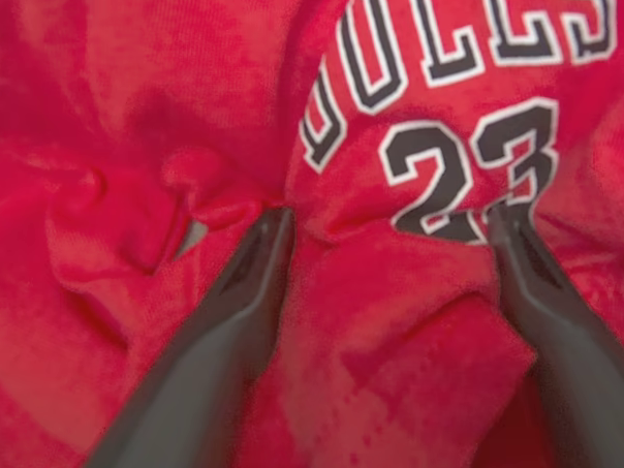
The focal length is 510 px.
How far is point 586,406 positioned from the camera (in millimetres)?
61

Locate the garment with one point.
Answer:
(56, 90)

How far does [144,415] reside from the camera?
6.7cm

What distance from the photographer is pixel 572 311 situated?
0.071 m

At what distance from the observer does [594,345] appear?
66mm

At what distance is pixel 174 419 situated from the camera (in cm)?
6.8

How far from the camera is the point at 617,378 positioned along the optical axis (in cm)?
6.1

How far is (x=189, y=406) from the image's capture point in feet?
0.225
